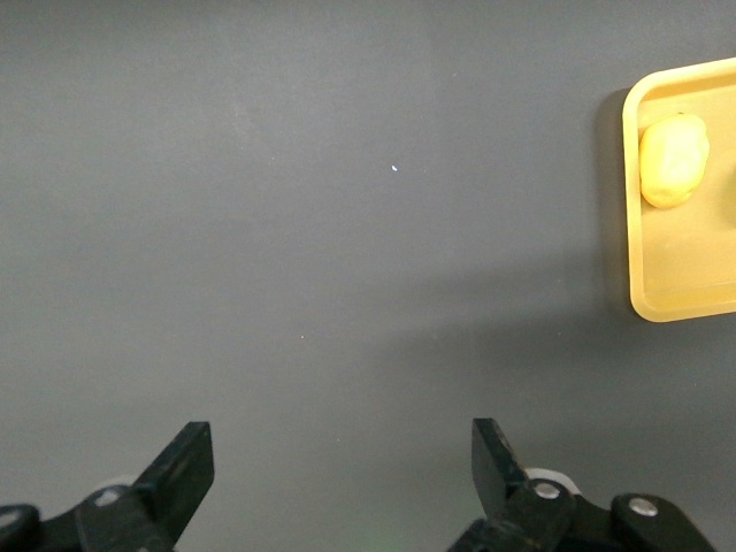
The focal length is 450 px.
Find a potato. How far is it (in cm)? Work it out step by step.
Location: (673, 160)
Edges: (675, 116), (675, 207)
Apparent size = 207 − 116 = 91 px
True size ≈ 9.1 cm
Distance = focal length × true size / apparent size = 450 × 9.1 / 91 = 45.0 cm
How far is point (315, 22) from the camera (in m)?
0.463
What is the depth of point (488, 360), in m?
0.542
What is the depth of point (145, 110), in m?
0.487
